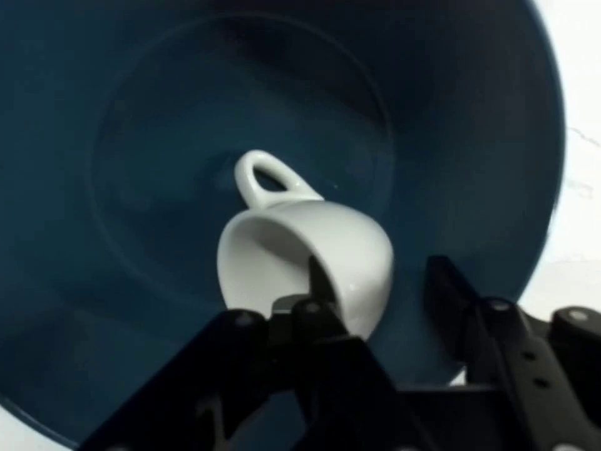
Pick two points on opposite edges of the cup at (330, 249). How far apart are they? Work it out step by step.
True span ≈ 6.3 cm
Endpoints: (225, 225), (392, 263)
Apparent span = √((392 − 225)² + (263 − 225)²) = 171 px
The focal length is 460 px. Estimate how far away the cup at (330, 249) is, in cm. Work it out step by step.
Depth = focal length × true span ÷ apparent span = 460 × 6.3 ÷ 171 = 16.9 cm
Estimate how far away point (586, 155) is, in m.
0.228
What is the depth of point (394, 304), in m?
0.193
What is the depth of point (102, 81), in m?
0.144
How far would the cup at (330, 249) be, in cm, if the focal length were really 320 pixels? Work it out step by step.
Depth = focal length × true span ÷ apparent span = 320 × 6.3 ÷ 171 = 11.8 cm
